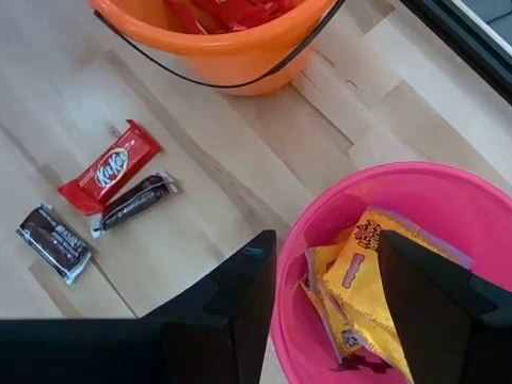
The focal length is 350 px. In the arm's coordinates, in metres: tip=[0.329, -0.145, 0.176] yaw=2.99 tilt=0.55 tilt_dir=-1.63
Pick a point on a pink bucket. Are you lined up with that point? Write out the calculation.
Pink bucket: pixel (456, 206)
Where the gripper would land: (329, 253)
Offset right in the image ~ 0.074 m
Offset up in the image ~ 0.026 m
Image right, in the arm's axes = (cos(yaw), sin(yaw)) = (cos(2.99), sin(2.99)) = (-0.989, 0.151)
Image up, in the arm's axes = (-sin(yaw), cos(yaw)) = (-0.151, -0.989)
Move = offset right * image right + offset up * image up = 0.074 * (-0.989, 0.151) + 0.026 * (-0.151, -0.989) = (-0.077, -0.015) m
New position = tip + move = (0.329, -0.145) + (-0.077, -0.015) = (0.252, -0.160) m
Length of the move = sqrt((-0.077)**2 + (-0.015)**2) = 0.078 m
Lined up (within 0.02 m)? 0.078 >= 0.02, so no
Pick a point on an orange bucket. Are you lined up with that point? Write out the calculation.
Orange bucket: pixel (246, 62)
Where the gripper would land: (329, 253)
Offset right in the image ~ -0.048 m
Offset up in the image ~ 0.108 m
Image right, in the arm's axes = (cos(yaw), sin(yaw)) = (cos(2.99), sin(2.99)) = (-0.989, 0.151)
Image up, in the arm's axes = (-sin(yaw), cos(yaw)) = (-0.151, -0.989)
Move = offset right * image right + offset up * image up = -0.048 * (-0.989, 0.151) + 0.108 * (-0.151, -0.989) = (0.031, -0.114) m
New position = tip + move = (0.329, -0.145) + (0.031, -0.114) = (0.360, -0.259) m
Length of the move = sqrt(0.031**2 + (-0.114)**2) = 0.118 m
Lined up (within 0.02 m)? 0.118 >= 0.02, so no
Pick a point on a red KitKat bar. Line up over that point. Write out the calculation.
Red KitKat bar: pixel (88, 191)
Where the gripper would land: (329, 253)
Offset right in the image ~ -0.202 m
Offset up in the image ~ 0.050 m
Image right, in the arm's axes = (cos(yaw), sin(yaw)) = (cos(2.99), sin(2.99)) = (-0.989, 0.151)
Image up, in the arm's axes = (-sin(yaw), cos(yaw)) = (-0.151, -0.989)
Move = offset right * image right + offset up * image up = -0.202 * (-0.989, 0.151) + 0.050 * (-0.151, -0.989) = (0.192, -0.080) m
New position = tip + move = (0.329, -0.145) + (0.192, -0.080) = (0.521, -0.225) m
Length of the move = sqrt(0.192**2 + (-0.080)**2) = 0.208 m
Lined up before the move (within 0.02 m)? 0.208 >= 0.02, so no
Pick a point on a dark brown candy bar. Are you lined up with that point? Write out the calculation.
Dark brown candy bar: pixel (52, 239)
Where the gripper would land: (329, 253)
Offset right in the image ~ -0.228 m
Offset up in the image ~ 0.010 m
Image right, in the arm's axes = (cos(yaw), sin(yaw)) = (cos(2.99), sin(2.99)) = (-0.989, 0.151)
Image up, in the arm's axes = (-sin(yaw), cos(yaw)) = (-0.151, -0.989)
Move = offset right * image right + offset up * image up = -0.228 * (-0.989, 0.151) + 0.010 * (-0.151, -0.989) = (0.224, -0.044) m
New position = tip + move = (0.329, -0.145) + (0.224, -0.044) = (0.553, -0.189) m
Length of the move = sqrt(0.224**2 + (-0.044)**2) = 0.228 m
Lined up (within 0.02 m)? 0.228 >= 0.02, so no
